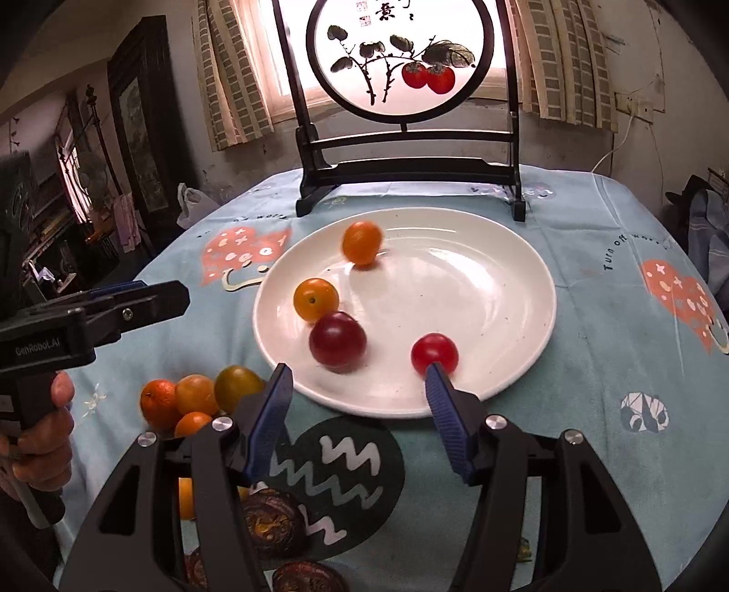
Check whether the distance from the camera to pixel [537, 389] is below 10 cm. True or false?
false
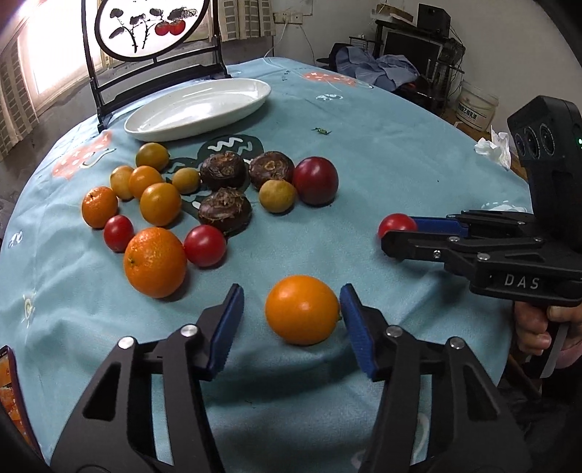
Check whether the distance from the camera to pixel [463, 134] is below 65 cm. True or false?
true
